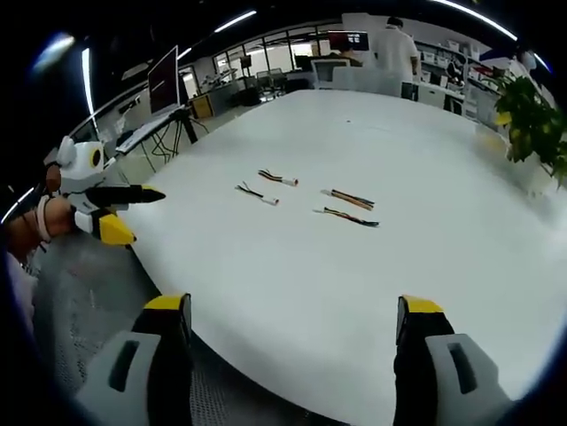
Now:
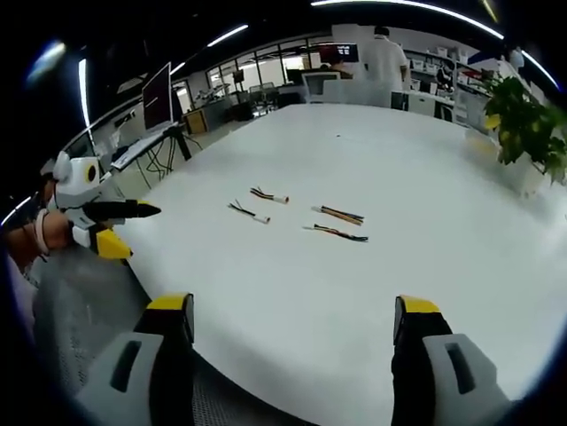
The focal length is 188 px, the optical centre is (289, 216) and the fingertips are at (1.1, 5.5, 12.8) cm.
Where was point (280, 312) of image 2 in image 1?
[286, 297]
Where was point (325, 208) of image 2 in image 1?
[335, 191]
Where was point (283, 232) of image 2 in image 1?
[292, 214]
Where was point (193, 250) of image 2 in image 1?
[198, 234]
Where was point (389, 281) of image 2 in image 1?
[397, 269]
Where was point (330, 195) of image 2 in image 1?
[340, 179]
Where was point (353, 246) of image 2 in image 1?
[363, 231]
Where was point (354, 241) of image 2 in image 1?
[365, 226]
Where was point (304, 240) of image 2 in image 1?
[313, 223]
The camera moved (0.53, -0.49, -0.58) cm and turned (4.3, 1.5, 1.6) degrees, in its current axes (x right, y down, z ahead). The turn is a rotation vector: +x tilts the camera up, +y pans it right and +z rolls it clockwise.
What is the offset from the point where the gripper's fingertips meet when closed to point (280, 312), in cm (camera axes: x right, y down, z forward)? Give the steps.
Match in image 1: (286, 297)
Lens distortion: small
Corrected for the turn = (286, 297) rotated by (-4.3, -1.5, -1.6) degrees = (283, 315)
Shift in x = 283 - 280 = 3 px, too small to triangulate
Depth ≈ 18.2 cm
Right of the camera ≈ -1.0 cm
Down from the camera ≈ 10.3 cm
Offset = (right, down, depth) - fingertips = (-1.0, 10.3, 18.2) - (1.1, 5.5, 12.8) = (-2.1, 4.8, 5.4) cm
If I closed now, would that point be between the fingertips? no
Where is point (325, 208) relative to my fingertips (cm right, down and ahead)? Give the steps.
Match in image 1: (335, 191)
Lens distortion: small
Corrected for the turn = (335, 191) rotated by (-4.3, -1.5, -1.6) degrees = (329, 204)
Shift in x = 329 - 325 = 4 px, too small to triangulate
Depth ≈ 28.6 cm
Right of the camera ≈ 5.5 cm
Down from the camera ≈ -1.4 cm
Offset = (right, down, depth) - fingertips = (5.5, -1.4, 28.6) - (1.1, 5.5, 12.8) = (4.4, -6.9, 15.8) cm
If I closed now, would that point be between the fingertips? no
